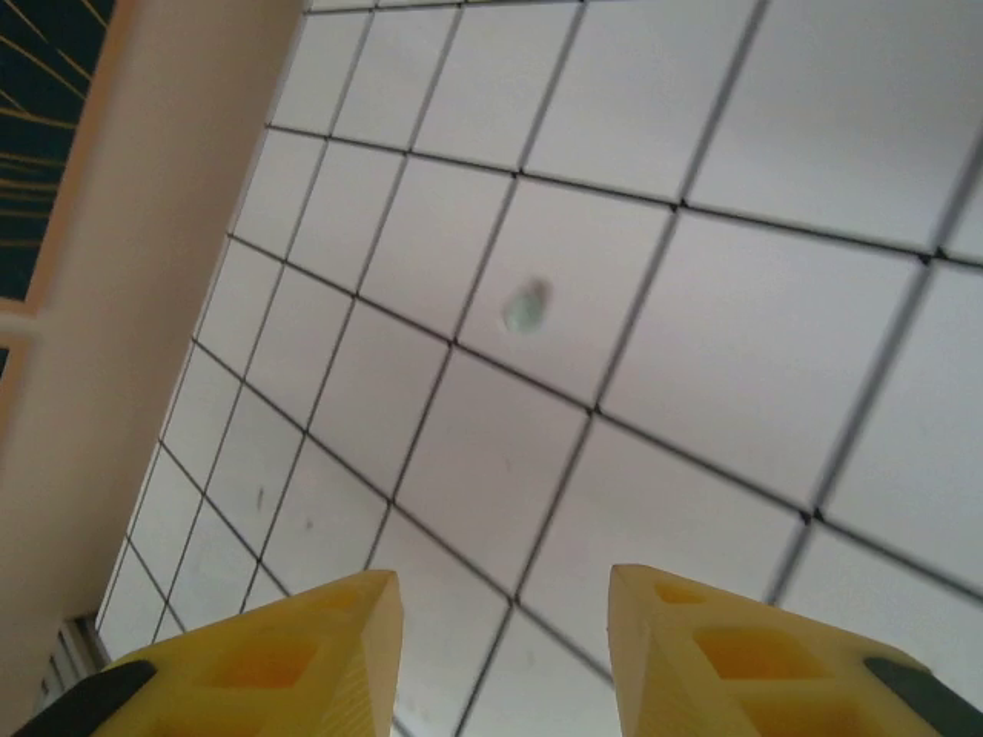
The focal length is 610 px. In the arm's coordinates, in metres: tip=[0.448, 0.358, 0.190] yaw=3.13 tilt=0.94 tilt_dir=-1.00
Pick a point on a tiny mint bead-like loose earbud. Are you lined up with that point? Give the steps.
Tiny mint bead-like loose earbud: pixel (524, 306)
Spot straight below the gripper: (782, 561)
Gap right in the picture ≈ -0.107 m
Gap up in the picture ≈ 0.128 m
Picture right, in the arm's axes = (cos(yaw), sin(yaw)) = (cos(3.13), sin(3.13)) = (-1.000, 0.012)
Picture up, in the arm's axes = (-sin(yaw), cos(yaw)) = (-0.012, -1.000)
Move = gap right × picture right + gap up × picture up = -0.107 × (-1.000, 0.012) + 0.128 × (-0.012, -1.000) = (0.105, -0.129) m
New position = tip + move = (0.448, 0.358) + (0.105, -0.129) = (0.553, 0.229) m
Distance to move = √(0.105² + (-0.129)²) = 0.166 m
Lined up (within 0.02 m)? 0.166 ≥ 0.02, so no
